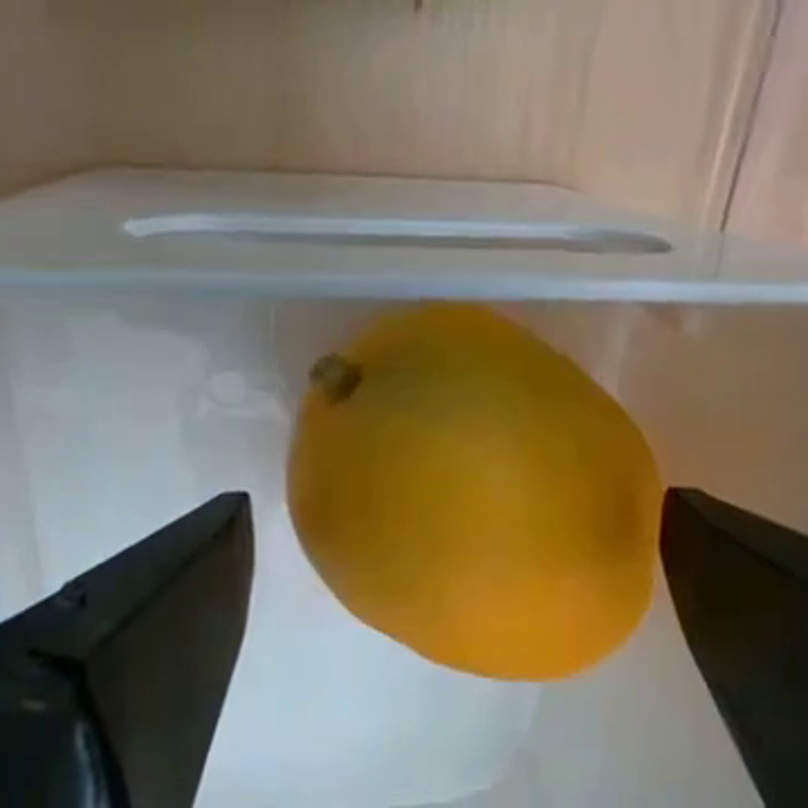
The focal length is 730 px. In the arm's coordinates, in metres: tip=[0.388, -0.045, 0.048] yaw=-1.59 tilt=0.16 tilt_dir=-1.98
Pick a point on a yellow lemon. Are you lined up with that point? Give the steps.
Yellow lemon: pixel (476, 521)
Spot straight below the gripper: (452, 530)
Offset right in the picture ≈ 0.002 m
Offset up in the picture ≈ 0.005 m
Picture right, in the arm's axes = (cos(yaw), sin(yaw)) = (cos(-1.59), sin(-1.59)) = (-0.019, -1.000)
Picture up, in the arm's axes = (-sin(yaw), cos(yaw)) = (1.000, -0.019)
Move = offset right × picture right + offset up × picture up = 0.002 × (-0.019, -1.000) + 0.005 × (1.000, -0.019) = (0.005, -0.002) m
Goal = tip + move = (0.388, -0.045) + (0.005, -0.002) = (0.393, -0.047) m
Length of the move = √(0.005² + (-0.002)²) = 0.005 m
Lined up (within 0.02 m)? 0.005 < 0.02, so yes
